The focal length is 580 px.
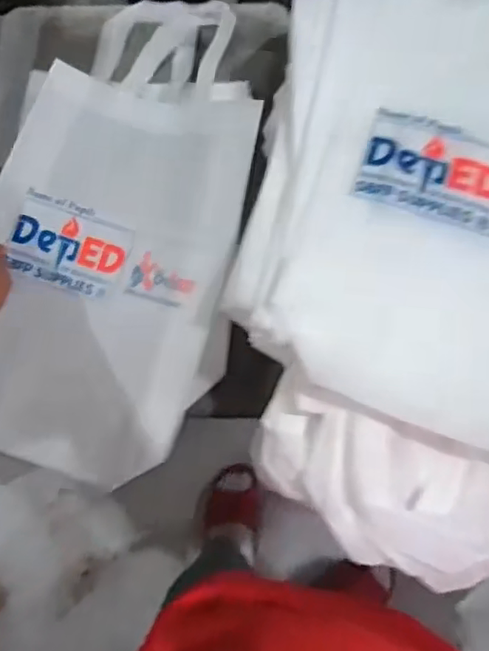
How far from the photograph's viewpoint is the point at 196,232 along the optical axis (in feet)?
2.02

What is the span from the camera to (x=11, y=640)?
1.43m

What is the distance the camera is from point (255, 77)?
0.75m

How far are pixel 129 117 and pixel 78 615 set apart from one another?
1179 millimetres

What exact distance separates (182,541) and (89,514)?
0.22 m

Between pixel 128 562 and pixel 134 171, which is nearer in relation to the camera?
pixel 134 171

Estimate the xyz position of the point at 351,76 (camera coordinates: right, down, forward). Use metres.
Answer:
(0.108, -0.252, 0.554)

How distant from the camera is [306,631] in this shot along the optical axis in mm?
474

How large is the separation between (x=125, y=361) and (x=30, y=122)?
0.29 meters

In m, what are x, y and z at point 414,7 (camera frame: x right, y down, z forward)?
(0.177, -0.330, 0.558)

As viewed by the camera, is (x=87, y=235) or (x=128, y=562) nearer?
(x=87, y=235)

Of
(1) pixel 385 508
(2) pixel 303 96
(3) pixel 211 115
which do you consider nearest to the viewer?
(1) pixel 385 508

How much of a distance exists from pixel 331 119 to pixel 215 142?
13.1 cm

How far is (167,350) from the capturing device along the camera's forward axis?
2.017 feet

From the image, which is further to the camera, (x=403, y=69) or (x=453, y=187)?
(x=403, y=69)

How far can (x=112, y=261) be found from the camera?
651mm

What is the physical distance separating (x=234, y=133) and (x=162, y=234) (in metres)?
0.14

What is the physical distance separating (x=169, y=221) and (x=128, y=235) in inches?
2.09

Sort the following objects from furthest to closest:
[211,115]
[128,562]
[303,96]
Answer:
[128,562], [211,115], [303,96]

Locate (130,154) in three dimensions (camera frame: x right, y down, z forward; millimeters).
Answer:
(-130, -195, 638)

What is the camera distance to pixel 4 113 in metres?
0.74

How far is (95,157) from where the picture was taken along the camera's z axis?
2.109ft

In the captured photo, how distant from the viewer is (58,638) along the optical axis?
4.626ft
